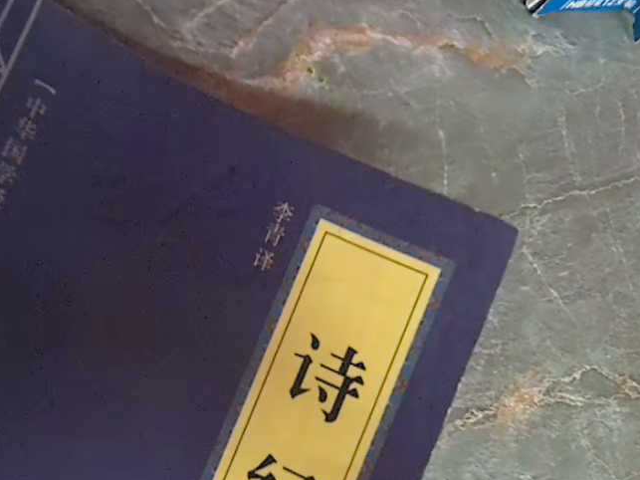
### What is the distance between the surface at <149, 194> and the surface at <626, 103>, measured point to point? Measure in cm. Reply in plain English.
Around 16.7 centimeters.

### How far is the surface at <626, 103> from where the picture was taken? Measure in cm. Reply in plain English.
The camera is 24.0 centimeters from the surface at <626, 103>.

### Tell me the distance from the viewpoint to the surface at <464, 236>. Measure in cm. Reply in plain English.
Around 15.9 centimeters.

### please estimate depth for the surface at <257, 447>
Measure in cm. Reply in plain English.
Maybe 14.5 centimeters.

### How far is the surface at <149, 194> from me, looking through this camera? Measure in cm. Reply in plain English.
Looks like 15.3 centimeters.

